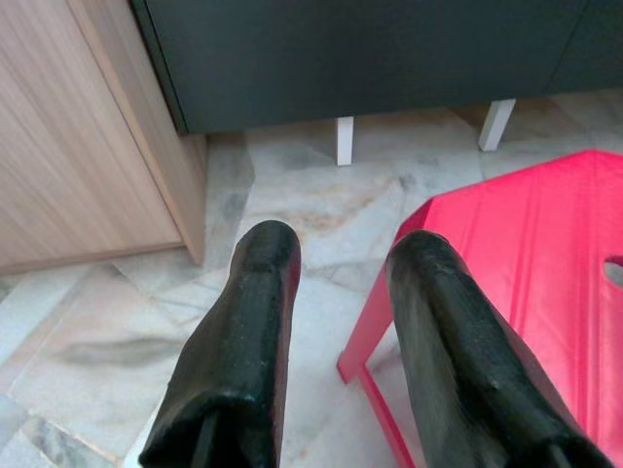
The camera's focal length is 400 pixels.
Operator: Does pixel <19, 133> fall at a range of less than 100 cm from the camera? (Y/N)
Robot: Y
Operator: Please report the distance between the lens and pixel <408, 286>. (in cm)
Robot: Depth: 8.5 cm.
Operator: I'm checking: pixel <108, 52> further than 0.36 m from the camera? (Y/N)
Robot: Y
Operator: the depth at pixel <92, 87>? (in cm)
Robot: It's about 51.3 cm away.
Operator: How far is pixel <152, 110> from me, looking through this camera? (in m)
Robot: 0.643 m from the camera.
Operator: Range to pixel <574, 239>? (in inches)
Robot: It's 13.1 in away.
